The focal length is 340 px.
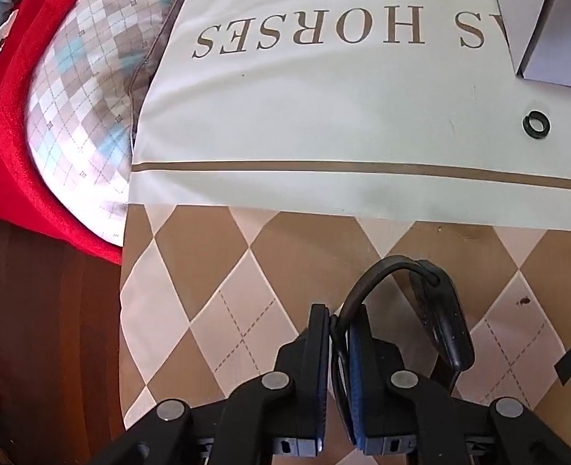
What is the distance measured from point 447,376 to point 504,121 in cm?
11.5

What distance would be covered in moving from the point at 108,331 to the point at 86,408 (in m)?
0.293

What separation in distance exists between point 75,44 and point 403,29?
27.7cm

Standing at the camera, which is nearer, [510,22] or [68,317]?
[510,22]

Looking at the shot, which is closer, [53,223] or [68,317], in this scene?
[53,223]

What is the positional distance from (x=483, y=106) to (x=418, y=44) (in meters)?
0.049

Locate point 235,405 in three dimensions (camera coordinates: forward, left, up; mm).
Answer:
(67, 12, -37)

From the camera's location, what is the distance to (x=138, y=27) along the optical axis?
263 mm

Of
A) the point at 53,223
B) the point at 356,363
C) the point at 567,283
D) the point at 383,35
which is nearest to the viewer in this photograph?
the point at 356,363

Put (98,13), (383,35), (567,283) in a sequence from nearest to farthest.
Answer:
(567,283)
(383,35)
(98,13)

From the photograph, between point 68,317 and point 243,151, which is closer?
point 243,151

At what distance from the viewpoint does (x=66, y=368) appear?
0.804 metres

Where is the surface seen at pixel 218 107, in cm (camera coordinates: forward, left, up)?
(17.9, 3.9, 6.9)

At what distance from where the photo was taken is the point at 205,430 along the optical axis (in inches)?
2.57

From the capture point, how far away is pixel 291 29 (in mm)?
174

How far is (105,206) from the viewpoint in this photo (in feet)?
0.920

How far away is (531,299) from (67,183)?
34.3 cm

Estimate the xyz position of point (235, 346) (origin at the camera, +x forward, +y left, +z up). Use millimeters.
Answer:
(154, 25, -53)

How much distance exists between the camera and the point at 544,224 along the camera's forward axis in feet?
0.378

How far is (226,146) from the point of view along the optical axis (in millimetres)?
172

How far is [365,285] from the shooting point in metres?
0.115

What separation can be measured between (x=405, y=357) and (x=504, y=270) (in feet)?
0.183

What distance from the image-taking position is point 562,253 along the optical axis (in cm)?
11.0
